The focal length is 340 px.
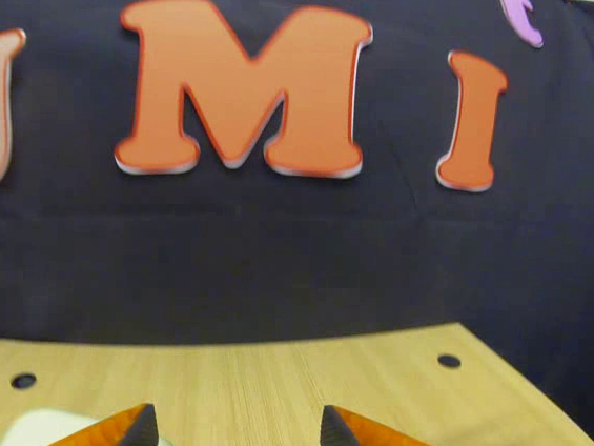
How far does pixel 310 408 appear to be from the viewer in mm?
439

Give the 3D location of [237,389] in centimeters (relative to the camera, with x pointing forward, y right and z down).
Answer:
(47.4, -8.9, 30.4)

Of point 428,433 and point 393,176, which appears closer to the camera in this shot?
point 428,433

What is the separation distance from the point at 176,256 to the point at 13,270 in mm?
323

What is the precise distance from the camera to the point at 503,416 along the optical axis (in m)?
0.39

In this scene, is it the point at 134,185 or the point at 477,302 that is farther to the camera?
the point at 477,302

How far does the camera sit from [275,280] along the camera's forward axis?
530mm

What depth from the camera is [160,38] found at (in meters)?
0.37

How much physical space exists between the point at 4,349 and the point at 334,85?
856 mm

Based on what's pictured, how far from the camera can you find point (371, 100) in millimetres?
472

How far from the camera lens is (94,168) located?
0.42 meters

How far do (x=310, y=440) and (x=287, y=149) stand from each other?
1.497 ft

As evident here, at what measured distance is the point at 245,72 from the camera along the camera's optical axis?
406 mm

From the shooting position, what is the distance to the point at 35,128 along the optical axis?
36.9 centimetres

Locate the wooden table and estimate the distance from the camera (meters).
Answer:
[252,379], 0.506 meters

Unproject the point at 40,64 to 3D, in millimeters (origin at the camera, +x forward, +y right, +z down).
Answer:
(337, -353, -291)

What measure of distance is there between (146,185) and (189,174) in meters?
0.07

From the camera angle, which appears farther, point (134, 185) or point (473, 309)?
point (473, 309)
